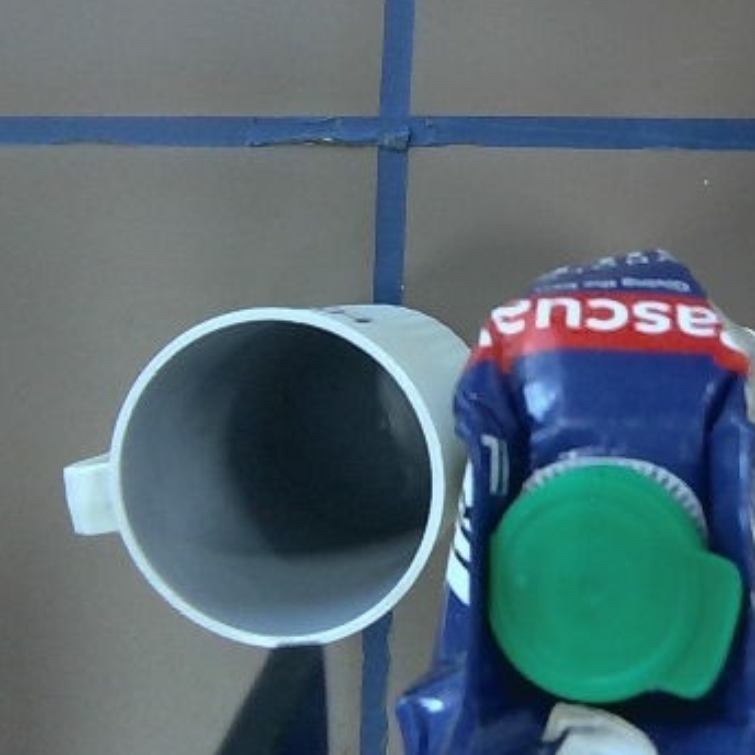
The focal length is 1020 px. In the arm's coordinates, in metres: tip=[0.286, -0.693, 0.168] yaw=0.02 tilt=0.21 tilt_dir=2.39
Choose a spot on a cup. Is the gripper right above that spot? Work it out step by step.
Cup: pixel (273, 483)
Where the gripper would land: (599, 670)
Offset right in the picture ≈ -0.116 m
Offset up in the picture ≈ 0.008 m
Picture right, in the arm's axes = (cos(yaw), sin(yaw)) = (cos(0.02), sin(0.02)) = (1.000, 0.020)
Picture up, in the arm's axes = (-sin(yaw), cos(yaw)) = (-0.020, 1.000)
Move = offset right × picture right + offset up × picture up = -0.116 × (1.000, 0.020) + 0.008 × (-0.020, 1.000) = (-0.116, 0.006) m
Target = tip + move = (0.286, -0.693) + (-0.116, 0.006) = (0.170, -0.687) m
Length of the move = √((-0.116)² + 0.006²) = 0.116 m
Lined up (within 0.02 m)? 0.116 ≥ 0.02, so no
